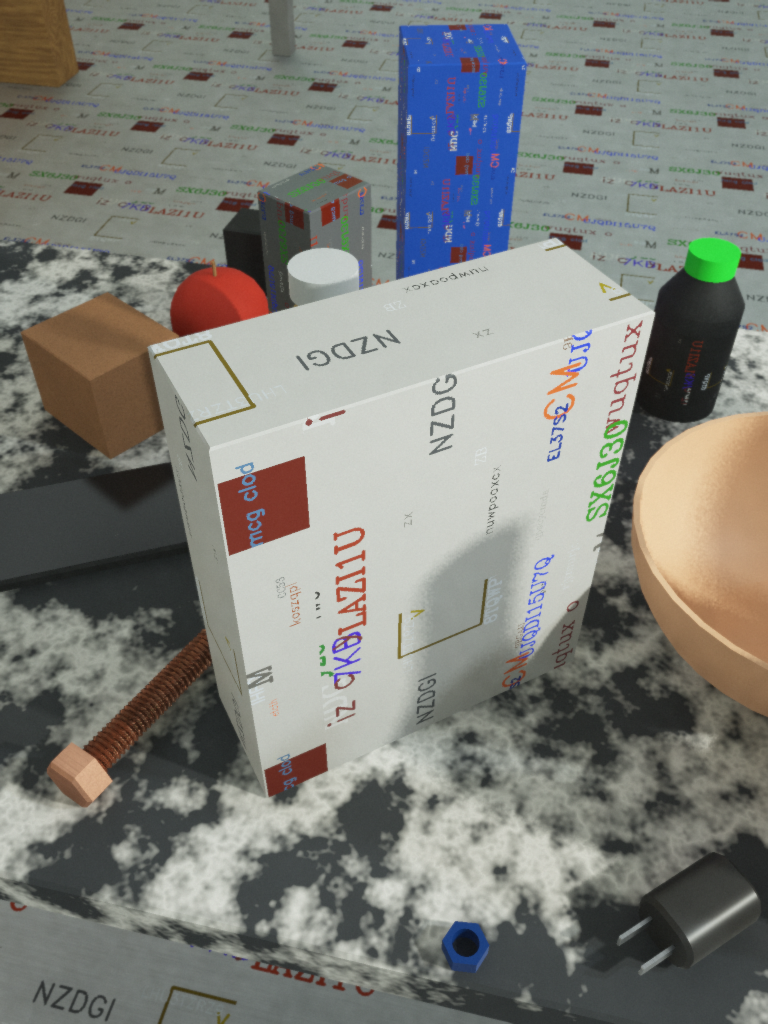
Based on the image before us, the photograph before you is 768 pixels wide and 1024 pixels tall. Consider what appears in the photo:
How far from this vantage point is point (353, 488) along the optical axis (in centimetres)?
31.7

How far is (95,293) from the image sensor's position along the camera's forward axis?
0.729 metres

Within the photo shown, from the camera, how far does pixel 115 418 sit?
0.573m

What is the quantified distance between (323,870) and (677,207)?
6.785ft

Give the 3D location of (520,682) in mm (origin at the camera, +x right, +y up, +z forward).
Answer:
(68, -84, 463)

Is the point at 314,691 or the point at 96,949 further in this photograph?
the point at 96,949

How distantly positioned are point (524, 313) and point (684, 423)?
32.0 centimetres

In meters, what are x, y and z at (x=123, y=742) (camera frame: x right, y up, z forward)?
(-0.118, -0.105, 0.425)

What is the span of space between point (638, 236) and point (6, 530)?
180.9 centimetres

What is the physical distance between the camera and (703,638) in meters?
0.397

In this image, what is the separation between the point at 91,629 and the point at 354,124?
2276 millimetres

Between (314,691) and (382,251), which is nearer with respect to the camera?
(314,691)

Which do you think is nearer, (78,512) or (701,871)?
(701,871)

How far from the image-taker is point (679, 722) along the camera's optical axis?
0.450 m

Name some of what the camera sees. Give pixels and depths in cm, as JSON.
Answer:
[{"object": "box", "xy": [399, 494], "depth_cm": 33.1}]

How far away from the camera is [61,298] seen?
0.724m

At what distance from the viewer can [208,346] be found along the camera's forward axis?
31.6 cm

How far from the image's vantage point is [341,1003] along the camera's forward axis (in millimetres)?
922
